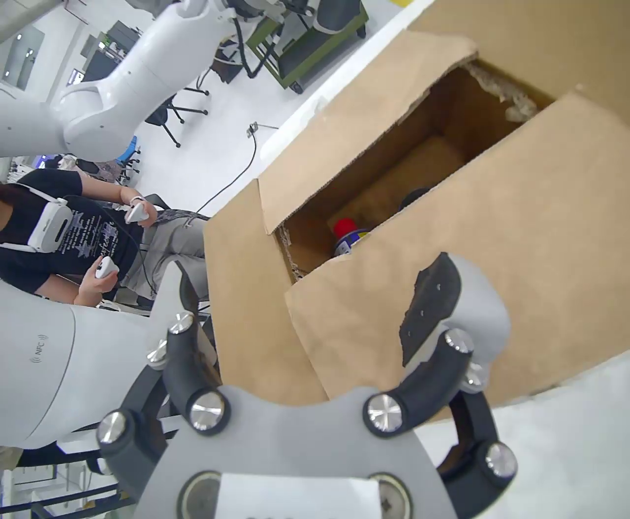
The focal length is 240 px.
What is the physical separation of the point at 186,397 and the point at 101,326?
44.3 centimetres

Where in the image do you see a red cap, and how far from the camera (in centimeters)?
(344, 229), 34.8 centimeters

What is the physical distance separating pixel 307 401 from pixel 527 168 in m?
0.229

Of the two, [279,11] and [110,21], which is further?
[110,21]

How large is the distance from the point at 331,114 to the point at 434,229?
0.610 ft

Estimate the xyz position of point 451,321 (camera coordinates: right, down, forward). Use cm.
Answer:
(4.4, 2.1, 7.1)

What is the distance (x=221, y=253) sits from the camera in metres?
0.316

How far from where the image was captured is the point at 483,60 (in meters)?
0.173

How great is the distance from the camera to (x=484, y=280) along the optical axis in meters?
0.079

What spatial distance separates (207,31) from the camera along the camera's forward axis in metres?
0.285

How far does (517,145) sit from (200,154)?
2.759m

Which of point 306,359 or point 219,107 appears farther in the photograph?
point 219,107

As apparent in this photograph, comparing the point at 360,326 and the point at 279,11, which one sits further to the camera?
the point at 279,11

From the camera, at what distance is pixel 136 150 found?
11.358 feet

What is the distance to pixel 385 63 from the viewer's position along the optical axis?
0.774 feet

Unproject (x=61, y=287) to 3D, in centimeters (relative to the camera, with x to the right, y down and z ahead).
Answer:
(-77.2, 10.9, 68.4)

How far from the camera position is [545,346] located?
0.113 m

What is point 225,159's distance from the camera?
2.085 m
